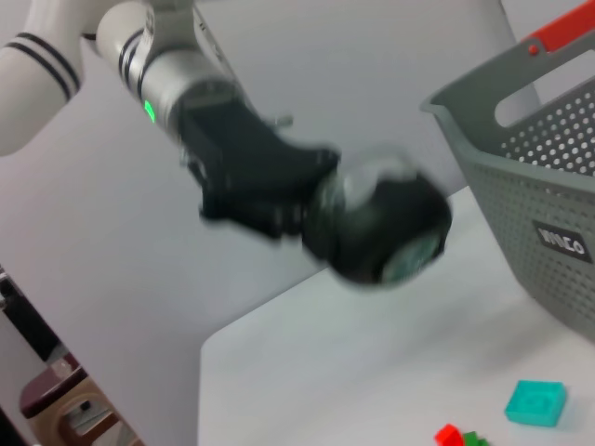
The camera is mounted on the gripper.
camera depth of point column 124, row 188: 72.4 centimeters
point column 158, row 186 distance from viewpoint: 72.9 centimeters
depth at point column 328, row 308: 68.2 centimeters
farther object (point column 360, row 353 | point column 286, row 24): point column 286, row 24
